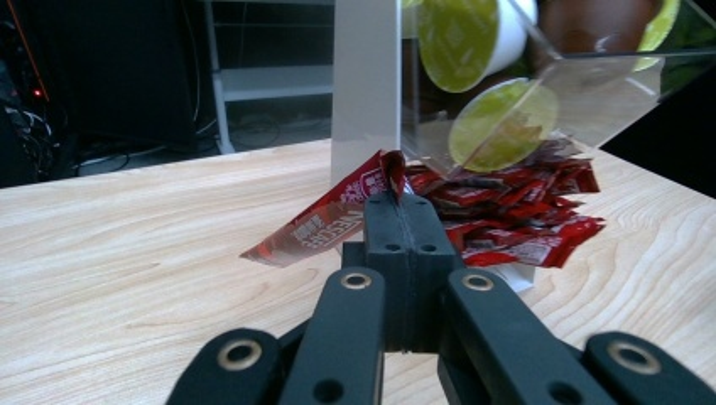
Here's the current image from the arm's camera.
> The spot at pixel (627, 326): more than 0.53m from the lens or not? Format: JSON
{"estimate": false}
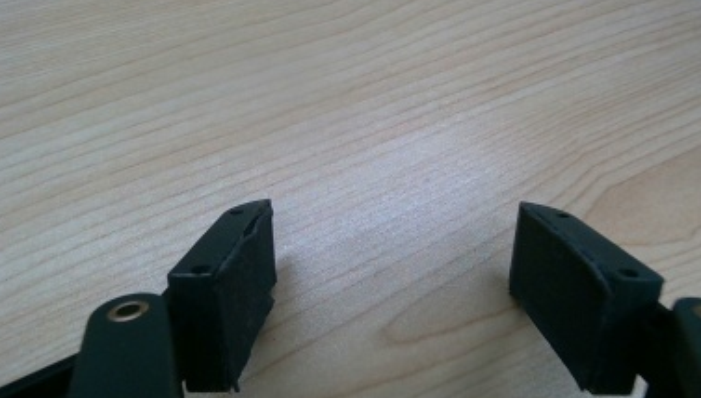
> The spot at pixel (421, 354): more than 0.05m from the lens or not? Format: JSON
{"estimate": true}
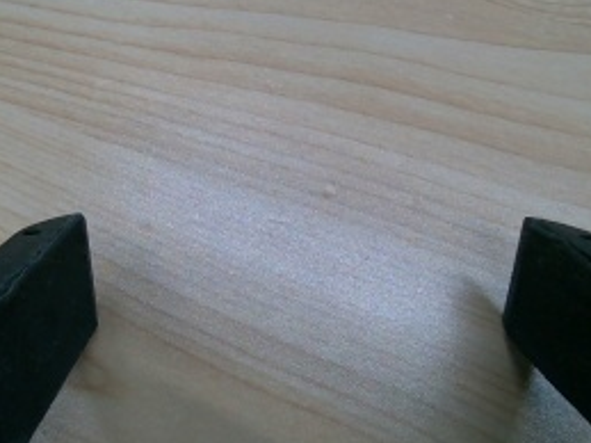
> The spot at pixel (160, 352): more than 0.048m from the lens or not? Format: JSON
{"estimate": true}
